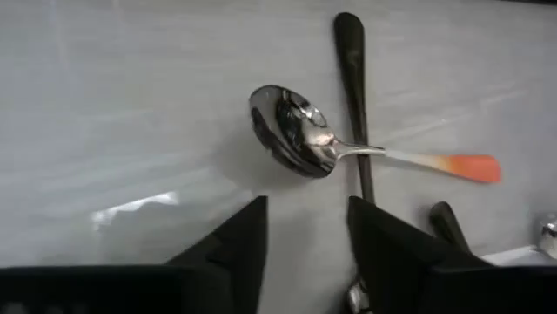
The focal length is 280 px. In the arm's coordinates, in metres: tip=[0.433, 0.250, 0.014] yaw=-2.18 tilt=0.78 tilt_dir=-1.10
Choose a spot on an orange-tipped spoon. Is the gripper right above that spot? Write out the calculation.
Orange-tipped spoon: pixel (304, 139)
Spot straight below the gripper: (296, 212)
Gap right in the image ≈ -0.012 m, after correcting for the viewing angle (in raw pixels, the point is right of the landing spot)
Gap up in the image ≈ 0.020 m
Image right, in the arm's axes = (cos(yaw), sin(yaw)) = (cos(-2.18), sin(-2.18)) = (-0.572, -0.820)
Image up, in the arm's axes = (-sin(yaw), cos(yaw)) = (0.820, -0.572)
Move = gap right × image right + gap up × image up = -0.012 × (-0.572, -0.820) + 0.020 × (0.820, -0.572) = (0.023, -0.002) m
Target = tip + move = (0.433, 0.250) + (0.023, -0.002) = (0.456, 0.248) m
Distance to move = √(0.023² + (-0.002)²) = 0.023 m
Lined up (within 0.02 m)? 0.023 ≥ 0.02, so no
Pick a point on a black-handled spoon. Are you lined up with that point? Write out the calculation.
Black-handled spoon: pixel (353, 87)
Spot straight below the gripper: (296, 212)
Gap right in the image ≈ 0.031 m
Gap up in the image ≈ 0.064 m
Image right, in the arm's axes = (cos(yaw), sin(yaw)) = (cos(-2.18), sin(-2.18)) = (-0.572, -0.820)
Image up, in the arm's axes = (-sin(yaw), cos(yaw)) = (0.820, -0.572)
Move = gap right × image right + gap up × image up = 0.031 × (-0.572, -0.820) + 0.064 × (0.820, -0.572) = (0.035, -0.062) m
Target = tip + move = (0.433, 0.250) + (0.035, -0.062) = (0.468, 0.188) m
Distance to move = √(0.035² + (-0.062)²) = 0.071 m
Lined up (within 0.02 m)? 0.071 ≥ 0.02, so no
